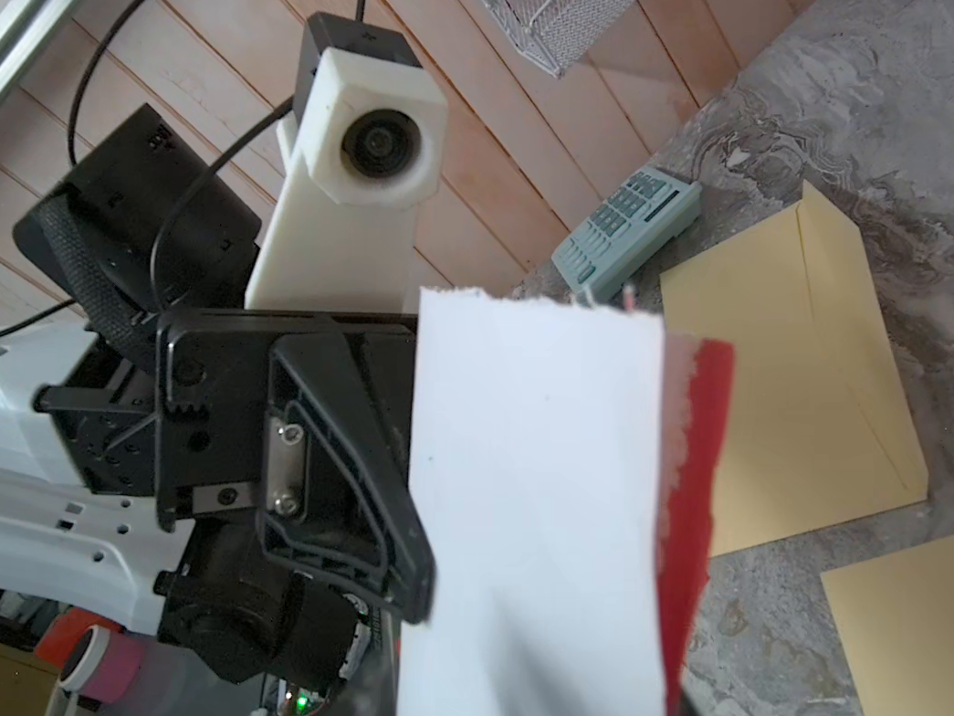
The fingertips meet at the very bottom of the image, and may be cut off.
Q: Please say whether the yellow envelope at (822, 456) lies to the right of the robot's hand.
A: Yep
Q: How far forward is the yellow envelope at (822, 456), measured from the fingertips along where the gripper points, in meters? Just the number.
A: 0.192
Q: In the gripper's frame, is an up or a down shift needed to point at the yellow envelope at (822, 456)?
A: down
